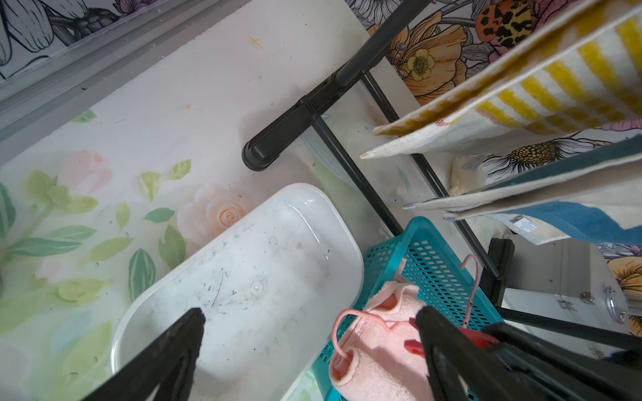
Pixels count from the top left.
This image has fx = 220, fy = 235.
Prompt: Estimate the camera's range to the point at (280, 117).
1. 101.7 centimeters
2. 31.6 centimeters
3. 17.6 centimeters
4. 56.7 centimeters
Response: 2. 31.6 centimeters

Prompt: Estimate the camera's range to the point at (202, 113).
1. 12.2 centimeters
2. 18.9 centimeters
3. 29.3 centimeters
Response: 3. 29.3 centimeters

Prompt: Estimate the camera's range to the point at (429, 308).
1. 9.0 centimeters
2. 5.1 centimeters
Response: 1. 9.0 centimeters

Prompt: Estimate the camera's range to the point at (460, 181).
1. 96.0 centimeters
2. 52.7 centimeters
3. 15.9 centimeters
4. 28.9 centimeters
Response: 2. 52.7 centimeters

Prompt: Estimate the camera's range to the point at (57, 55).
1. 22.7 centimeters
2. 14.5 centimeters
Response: 1. 22.7 centimeters

